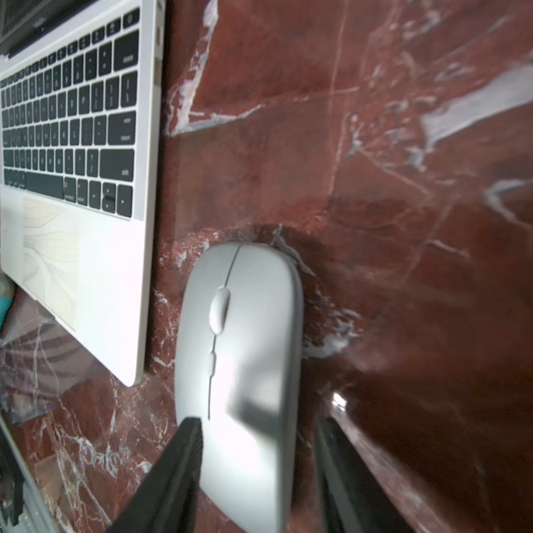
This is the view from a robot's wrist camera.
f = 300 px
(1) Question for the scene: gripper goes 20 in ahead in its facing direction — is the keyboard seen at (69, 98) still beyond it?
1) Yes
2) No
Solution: 2)
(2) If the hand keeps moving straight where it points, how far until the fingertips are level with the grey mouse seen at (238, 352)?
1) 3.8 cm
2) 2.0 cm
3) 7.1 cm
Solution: 2)
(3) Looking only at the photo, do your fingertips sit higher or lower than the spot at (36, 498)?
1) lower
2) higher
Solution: 2)
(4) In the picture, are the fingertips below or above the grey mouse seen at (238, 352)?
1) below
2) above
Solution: 1)
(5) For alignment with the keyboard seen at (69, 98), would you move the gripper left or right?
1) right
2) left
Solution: 2)
